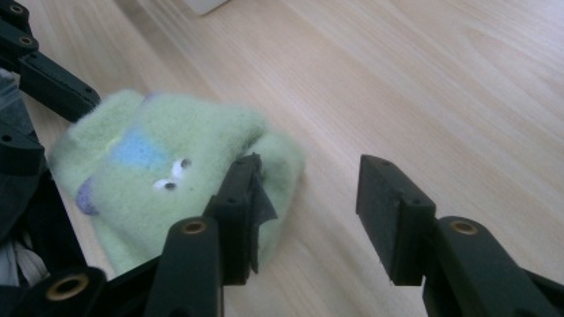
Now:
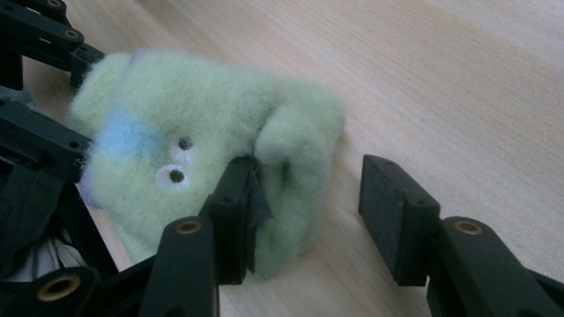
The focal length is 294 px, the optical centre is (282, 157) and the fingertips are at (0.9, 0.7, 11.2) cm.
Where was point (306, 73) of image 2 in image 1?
[281, 122]
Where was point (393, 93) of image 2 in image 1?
[347, 149]
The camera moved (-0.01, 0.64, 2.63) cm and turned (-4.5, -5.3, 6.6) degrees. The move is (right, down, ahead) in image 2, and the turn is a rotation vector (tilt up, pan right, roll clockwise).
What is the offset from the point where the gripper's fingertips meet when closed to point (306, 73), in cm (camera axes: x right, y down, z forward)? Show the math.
In image 1: (281, 122)
Lens distortion: small
Without the rotation = (281, 122) rotated by (4.5, 5.3, -6.6) degrees = (303, 97)
Parallax in y = 97 - 73 = 24 px
Pixels from centre = 97 - 157 = -60 px
Depth = (focal length × move down - pixels from centre × move ahead) / parallax = (294 × 0.64 - (-60) × 2.63) / 24 = (188.16 - (-157.8)) / 24 = 345.96 / 24 = 14.4 cm
Right of the camera = (x - centre x) × depth / focal length = (306 - 282) × 14.4 / 294 = 1.2 cm
Down from the camera = (y - centre y) × depth / focal length = (73 - 157) × 14.4 / 294 = -4.1 cm
From the fingertips = (right, down, depth) - fingertips = (1.2, -4.1, 14.4) - (0.9, 0.7, 11.2) = (0.3, -4.8, 3.2) cm
If I closed now, would that point be between the fingertips? no
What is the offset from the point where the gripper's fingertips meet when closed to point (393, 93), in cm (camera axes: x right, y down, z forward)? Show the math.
In image 1: (347, 149)
Lens distortion: small
Without the rotation = (347, 149) rotated by (4.5, 5.3, -6.6) degrees = (374, 116)
Parallax in y = 116 - 93 = 23 px
Pixels from centre = 116 - 157 = -41 px
Depth = (focal length × move down - pixels from centre × move ahead) / parallax = (294 × 0.64 - (-41) × 2.63) / 23 = (188.16 - (-107.83)) / 23 = 295.99 / 23 = 12.9 cm
Right of the camera = (x - centre x) × depth / focal length = (393 - 282) × 12.9 / 294 = 4.9 cm
Down from the camera = (y - centre y) × depth / focal length = (93 - 157) × 12.9 / 294 = -2.8 cm
From the fingertips = (right, down, depth) - fingertips = (4.9, -2.8, 12.9) - (0.9, 0.7, 11.2) = (4.0, -3.5, 1.7) cm
If I closed now, would that point be between the fingertips? no
